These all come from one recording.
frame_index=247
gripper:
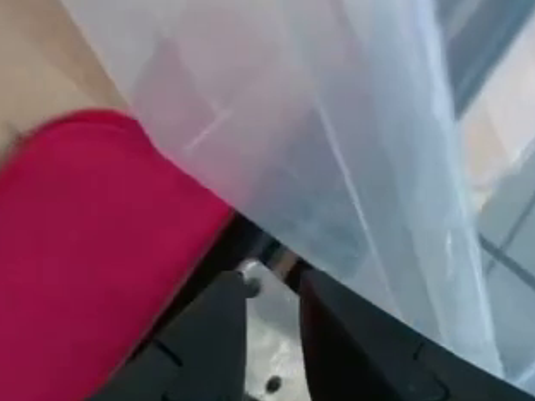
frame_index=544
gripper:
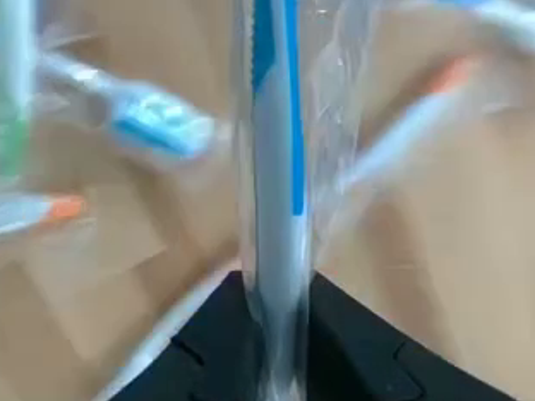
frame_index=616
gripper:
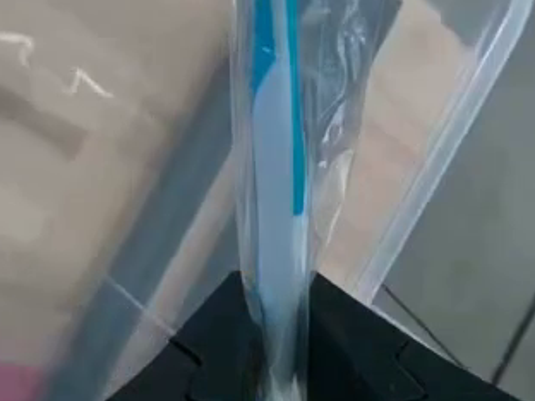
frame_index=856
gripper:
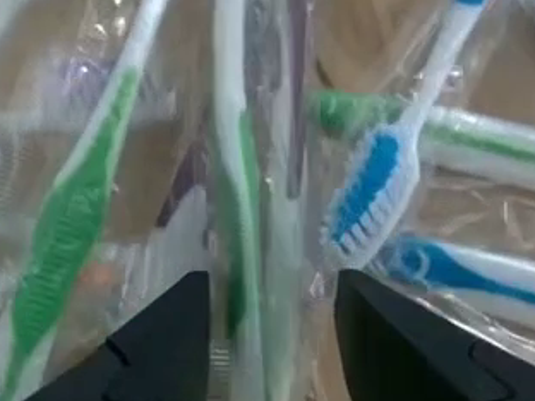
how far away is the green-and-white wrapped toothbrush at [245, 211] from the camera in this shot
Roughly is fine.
11 centimetres

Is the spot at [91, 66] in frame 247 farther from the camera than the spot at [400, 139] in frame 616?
no

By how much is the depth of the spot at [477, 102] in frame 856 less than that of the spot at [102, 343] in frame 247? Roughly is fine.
9 centimetres

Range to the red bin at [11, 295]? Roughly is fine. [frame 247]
19 centimetres

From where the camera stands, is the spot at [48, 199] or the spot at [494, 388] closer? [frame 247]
the spot at [494, 388]

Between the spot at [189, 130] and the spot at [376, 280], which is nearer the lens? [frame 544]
the spot at [189, 130]

